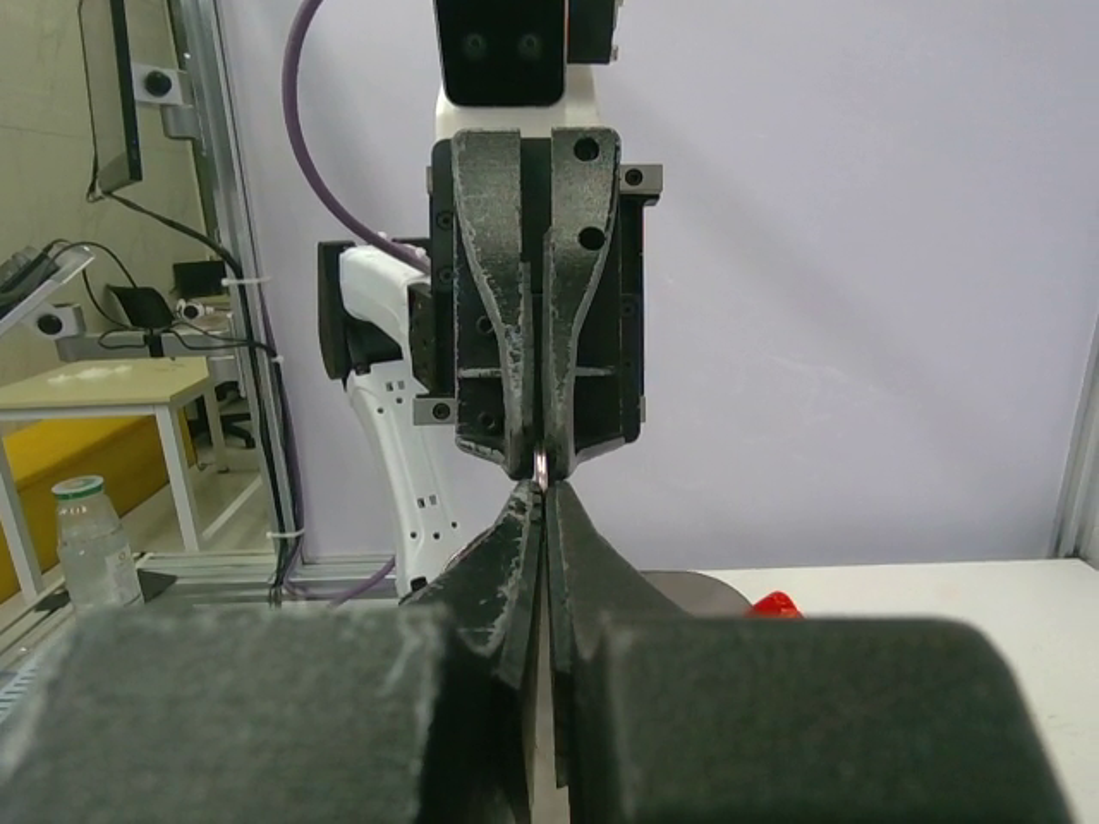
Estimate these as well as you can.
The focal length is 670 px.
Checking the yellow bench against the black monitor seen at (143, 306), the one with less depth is the yellow bench.
